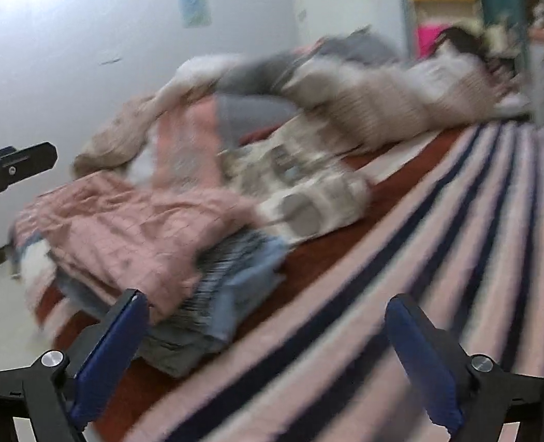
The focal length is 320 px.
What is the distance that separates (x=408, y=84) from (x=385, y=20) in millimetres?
2391

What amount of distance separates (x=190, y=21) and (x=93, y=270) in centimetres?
263.0

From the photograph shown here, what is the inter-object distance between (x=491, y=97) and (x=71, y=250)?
4.201 ft

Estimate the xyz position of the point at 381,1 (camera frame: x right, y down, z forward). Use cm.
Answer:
(107.7, -210.6, 241.0)

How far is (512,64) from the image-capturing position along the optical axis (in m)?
1.795

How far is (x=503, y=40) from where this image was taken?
5.625 feet

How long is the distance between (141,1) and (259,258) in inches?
97.03

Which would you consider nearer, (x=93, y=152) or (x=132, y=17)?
(x=93, y=152)

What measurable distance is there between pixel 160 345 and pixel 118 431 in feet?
0.353

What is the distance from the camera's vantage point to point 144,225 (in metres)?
0.339

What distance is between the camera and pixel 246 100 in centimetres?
70.0

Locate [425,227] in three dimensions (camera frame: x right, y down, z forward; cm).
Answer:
(25.1, 1.3, 47.9)

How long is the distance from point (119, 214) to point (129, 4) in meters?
2.322

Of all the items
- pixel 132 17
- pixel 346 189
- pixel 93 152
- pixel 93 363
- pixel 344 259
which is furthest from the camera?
pixel 132 17

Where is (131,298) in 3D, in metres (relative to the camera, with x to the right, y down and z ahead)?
(-0.050, 0.029, 0.105)

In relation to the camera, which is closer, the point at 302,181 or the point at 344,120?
the point at 302,181

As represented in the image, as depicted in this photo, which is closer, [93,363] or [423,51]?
[93,363]

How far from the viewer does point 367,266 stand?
419 mm

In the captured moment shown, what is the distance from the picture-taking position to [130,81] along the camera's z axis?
2014 millimetres

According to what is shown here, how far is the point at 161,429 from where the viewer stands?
239 mm

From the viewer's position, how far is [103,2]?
5.411 feet

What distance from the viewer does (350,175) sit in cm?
53.8

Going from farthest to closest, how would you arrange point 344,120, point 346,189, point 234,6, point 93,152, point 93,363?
point 234,6, point 344,120, point 93,152, point 346,189, point 93,363
